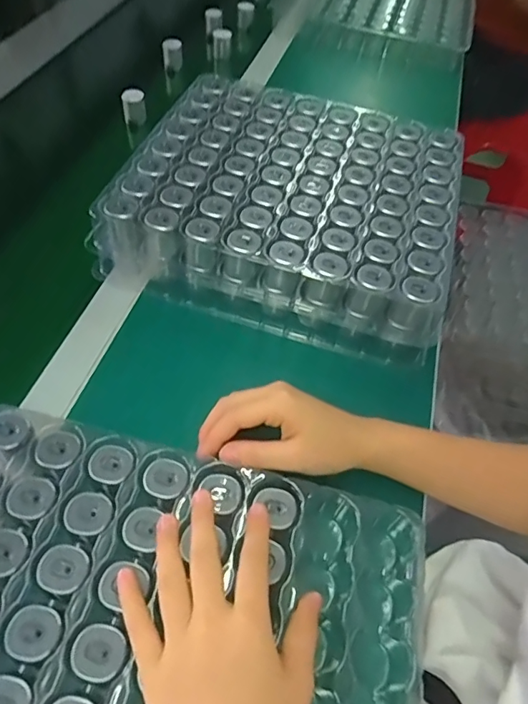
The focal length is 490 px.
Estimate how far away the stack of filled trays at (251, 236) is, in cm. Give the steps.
Endpoints: (96, 198), (449, 286)
Real span ≈ 39.3 cm
Span in the image = sqrt((449 - 96)^2 + (286 - 198)^2) = 364 px
Distance from the camera = focal length * real span / span in the image = 490 * 39.3 / 364 = 52.9 cm
